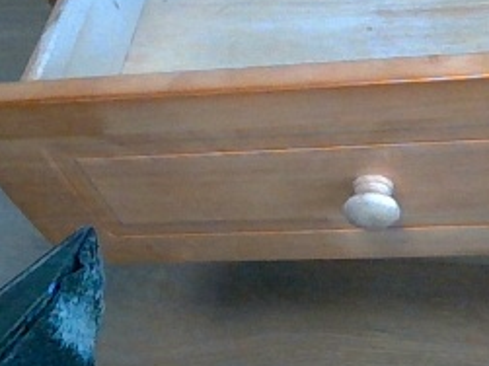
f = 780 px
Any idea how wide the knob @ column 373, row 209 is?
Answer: Roughly 2.1 cm.
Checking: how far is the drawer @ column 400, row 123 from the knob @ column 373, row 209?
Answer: About 4.5 cm apart.
